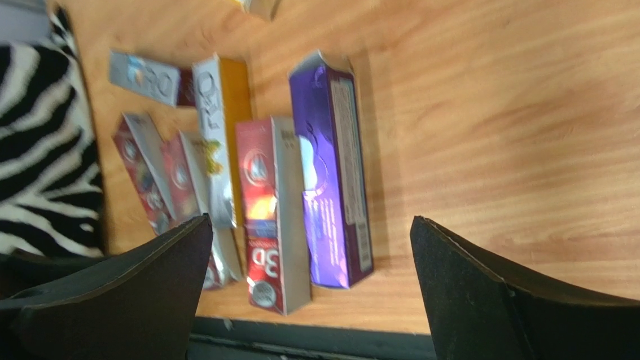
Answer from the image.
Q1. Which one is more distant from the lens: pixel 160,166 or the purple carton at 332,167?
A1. pixel 160,166

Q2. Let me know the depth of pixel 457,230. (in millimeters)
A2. 291 millimeters

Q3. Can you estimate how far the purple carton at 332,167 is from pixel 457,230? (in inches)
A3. 4.4 inches

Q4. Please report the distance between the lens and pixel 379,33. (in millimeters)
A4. 317 millimeters

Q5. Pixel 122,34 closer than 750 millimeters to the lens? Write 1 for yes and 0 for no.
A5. 1

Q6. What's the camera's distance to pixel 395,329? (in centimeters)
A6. 33.0 centimeters

